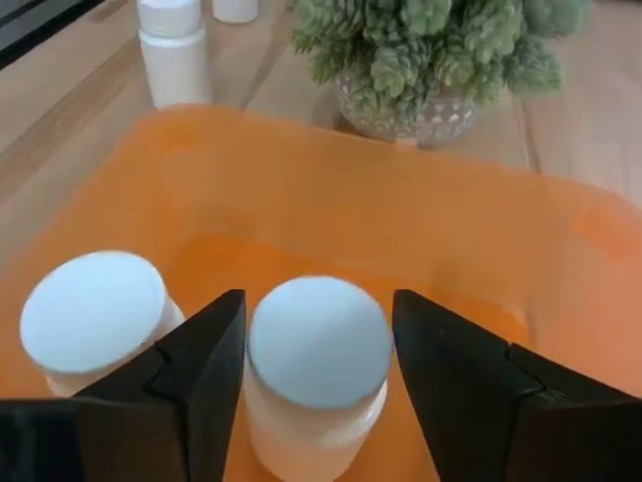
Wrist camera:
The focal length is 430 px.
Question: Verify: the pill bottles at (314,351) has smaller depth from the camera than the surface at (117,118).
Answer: Yes

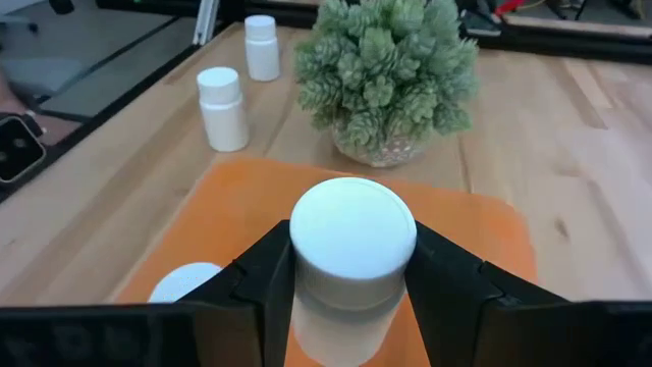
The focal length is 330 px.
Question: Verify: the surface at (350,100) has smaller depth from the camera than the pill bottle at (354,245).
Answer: No

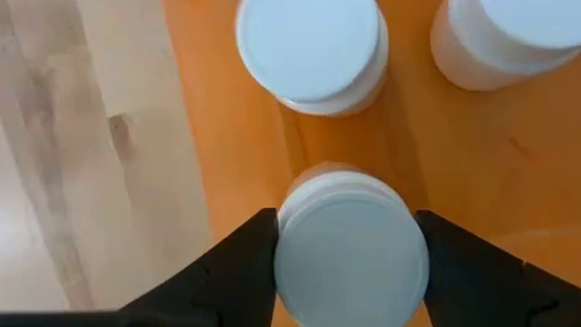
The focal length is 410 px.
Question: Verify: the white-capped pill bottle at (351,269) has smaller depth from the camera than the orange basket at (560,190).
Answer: Yes

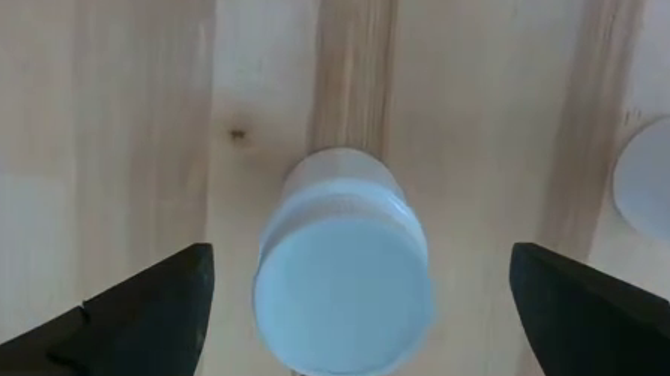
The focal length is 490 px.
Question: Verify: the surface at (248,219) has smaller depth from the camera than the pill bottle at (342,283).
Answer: No

